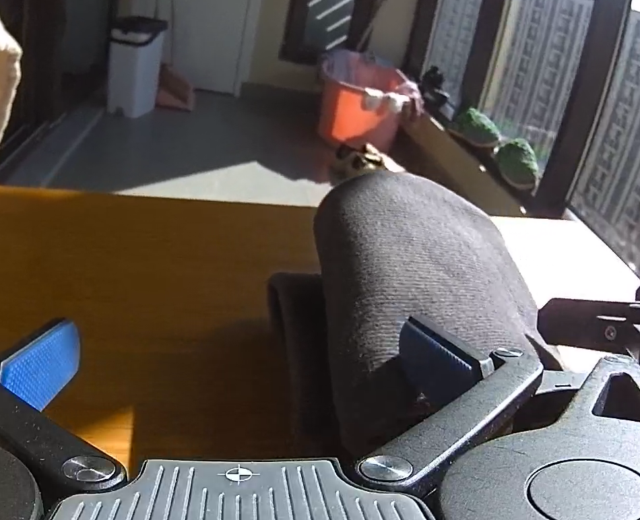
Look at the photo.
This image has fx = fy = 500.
Q1. Please verify whether the lens is less than 2.1 ft from the spot at pixel (x=529, y=195). Reply YES or NO.
A1. NO

Q2. the spot at pixel (x=572, y=241) or the spot at pixel (x=576, y=91) nearer to camera
A2. the spot at pixel (x=572, y=241)

Q3. Of the spot at pixel (x=418, y=23) and the spot at pixel (x=494, y=85), which has the smaller depth?
A3. the spot at pixel (x=494, y=85)

Q4. Does the camera see the spot at pixel (x=93, y=11) from a shorter distance than the spot at pixel (x=531, y=407)? Reply YES or NO.
A4. NO

Q5. Distance of the spot at pixel (x=93, y=11) relative to the spot at pixel (x=494, y=85)?
A5. about 6 ft

